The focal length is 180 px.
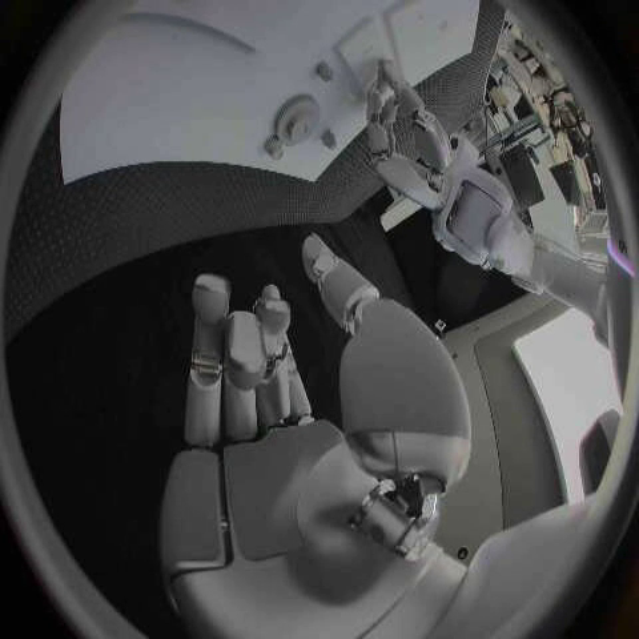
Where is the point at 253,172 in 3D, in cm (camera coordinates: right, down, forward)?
(-8.9, -17.1, 22.0)

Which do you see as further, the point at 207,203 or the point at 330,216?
the point at 330,216

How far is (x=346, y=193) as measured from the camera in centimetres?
50.5

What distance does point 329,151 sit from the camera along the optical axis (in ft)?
0.88

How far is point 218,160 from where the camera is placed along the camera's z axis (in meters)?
0.16

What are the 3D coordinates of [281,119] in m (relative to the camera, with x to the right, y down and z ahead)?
(-0.037, -0.180, 0.152)

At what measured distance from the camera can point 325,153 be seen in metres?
0.27

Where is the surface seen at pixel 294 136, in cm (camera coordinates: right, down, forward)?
(-2.4, -17.7, 17.3)

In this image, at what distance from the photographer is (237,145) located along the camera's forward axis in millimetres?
161

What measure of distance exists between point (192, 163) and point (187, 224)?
0.09 meters

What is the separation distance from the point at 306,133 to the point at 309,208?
28.0 centimetres

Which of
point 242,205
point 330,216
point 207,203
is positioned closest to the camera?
point 207,203

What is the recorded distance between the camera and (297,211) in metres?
0.43

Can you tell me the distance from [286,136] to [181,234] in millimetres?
193

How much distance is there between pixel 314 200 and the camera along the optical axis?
0.43 metres

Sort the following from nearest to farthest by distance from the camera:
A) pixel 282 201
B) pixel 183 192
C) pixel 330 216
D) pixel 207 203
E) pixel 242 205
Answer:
1. pixel 183 192
2. pixel 207 203
3. pixel 242 205
4. pixel 282 201
5. pixel 330 216

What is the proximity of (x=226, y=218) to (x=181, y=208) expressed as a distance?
0.323 feet

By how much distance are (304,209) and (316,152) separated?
0.623 ft

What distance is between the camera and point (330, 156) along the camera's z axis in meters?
0.29

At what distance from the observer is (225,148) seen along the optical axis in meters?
0.15

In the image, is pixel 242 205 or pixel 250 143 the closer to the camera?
pixel 250 143

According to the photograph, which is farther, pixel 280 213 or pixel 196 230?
pixel 280 213

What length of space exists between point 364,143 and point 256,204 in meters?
0.24
